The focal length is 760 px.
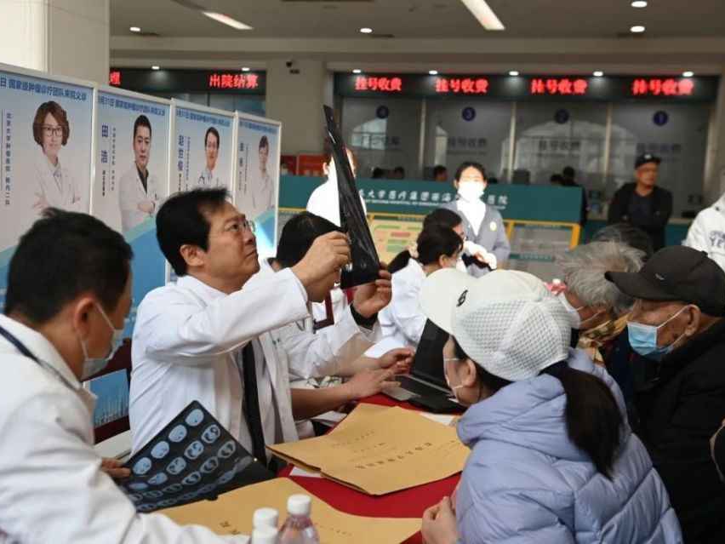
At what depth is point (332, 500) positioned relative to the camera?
161 cm

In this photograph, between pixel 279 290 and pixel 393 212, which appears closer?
pixel 279 290

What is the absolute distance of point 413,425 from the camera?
2.10 metres

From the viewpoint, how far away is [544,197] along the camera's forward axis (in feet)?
28.3

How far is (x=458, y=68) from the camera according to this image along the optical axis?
11.9m

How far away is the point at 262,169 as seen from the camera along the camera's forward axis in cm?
510

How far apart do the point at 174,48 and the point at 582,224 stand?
6.83 m

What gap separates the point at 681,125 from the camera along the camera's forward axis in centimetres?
1195

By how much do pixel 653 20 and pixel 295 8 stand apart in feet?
14.0

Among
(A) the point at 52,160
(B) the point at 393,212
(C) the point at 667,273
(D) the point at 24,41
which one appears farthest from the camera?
(B) the point at 393,212

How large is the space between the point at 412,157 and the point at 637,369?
11.0 m

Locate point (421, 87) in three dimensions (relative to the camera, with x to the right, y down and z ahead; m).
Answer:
(0.97, -3.02, 12.46)

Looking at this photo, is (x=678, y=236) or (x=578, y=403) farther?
(x=678, y=236)

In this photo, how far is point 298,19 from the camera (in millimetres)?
9798

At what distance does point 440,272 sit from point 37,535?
1.38 meters

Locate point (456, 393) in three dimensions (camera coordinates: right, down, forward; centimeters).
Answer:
(19, 24, 151)

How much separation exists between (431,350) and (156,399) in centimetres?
114

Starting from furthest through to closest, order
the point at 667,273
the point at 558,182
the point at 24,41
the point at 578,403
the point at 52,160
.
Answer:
the point at 558,182 → the point at 24,41 → the point at 52,160 → the point at 667,273 → the point at 578,403

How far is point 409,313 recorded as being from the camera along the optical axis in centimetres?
359

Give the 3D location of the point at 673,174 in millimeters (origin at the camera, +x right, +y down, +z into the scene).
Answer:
(4902, -1543, 12086)

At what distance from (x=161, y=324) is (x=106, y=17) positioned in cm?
338

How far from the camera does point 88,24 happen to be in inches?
171
